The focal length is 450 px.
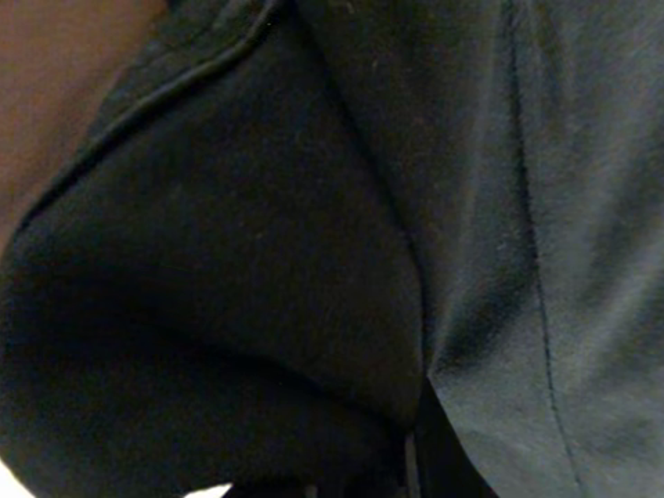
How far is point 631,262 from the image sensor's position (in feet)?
0.480

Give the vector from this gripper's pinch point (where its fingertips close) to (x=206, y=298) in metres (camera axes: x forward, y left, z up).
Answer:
(0.000, 0.032, 0.024)

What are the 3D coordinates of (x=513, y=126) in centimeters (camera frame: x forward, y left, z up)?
(12.2, -5.1, 3.4)

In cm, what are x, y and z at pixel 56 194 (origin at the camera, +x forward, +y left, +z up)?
(8.7, 5.1, 1.0)

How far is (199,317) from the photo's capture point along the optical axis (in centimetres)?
9.6

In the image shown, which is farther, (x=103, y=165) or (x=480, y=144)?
(x=480, y=144)

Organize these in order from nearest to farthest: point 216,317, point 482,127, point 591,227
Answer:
point 216,317, point 482,127, point 591,227

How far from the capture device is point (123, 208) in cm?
8.9

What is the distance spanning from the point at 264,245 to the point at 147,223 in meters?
0.023

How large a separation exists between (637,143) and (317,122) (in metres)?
0.104

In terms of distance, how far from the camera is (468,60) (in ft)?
0.362

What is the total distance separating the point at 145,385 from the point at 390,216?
6.6cm

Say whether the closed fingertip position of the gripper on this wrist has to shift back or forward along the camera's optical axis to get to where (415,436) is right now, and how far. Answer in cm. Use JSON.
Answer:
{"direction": "back", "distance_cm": 2.7}

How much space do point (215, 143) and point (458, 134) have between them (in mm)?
61

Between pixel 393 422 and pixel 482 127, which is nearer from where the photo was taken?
pixel 393 422

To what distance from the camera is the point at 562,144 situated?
127mm

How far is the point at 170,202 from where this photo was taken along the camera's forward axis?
9.2 cm

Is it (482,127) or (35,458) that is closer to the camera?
(35,458)

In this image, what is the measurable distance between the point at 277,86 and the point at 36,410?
80mm

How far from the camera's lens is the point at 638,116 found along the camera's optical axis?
0.431ft

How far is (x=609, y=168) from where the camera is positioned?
13.3 cm

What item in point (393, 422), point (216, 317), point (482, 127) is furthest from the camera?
point (482, 127)

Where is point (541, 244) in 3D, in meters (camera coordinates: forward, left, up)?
(0.134, -0.065, 0.001)

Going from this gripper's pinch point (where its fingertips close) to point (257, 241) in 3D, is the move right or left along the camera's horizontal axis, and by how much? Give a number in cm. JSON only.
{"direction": "left", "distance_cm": 2.2}

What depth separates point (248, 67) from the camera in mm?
95

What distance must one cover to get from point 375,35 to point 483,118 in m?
0.037

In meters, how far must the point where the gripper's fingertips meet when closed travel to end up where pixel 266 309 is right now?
0.030
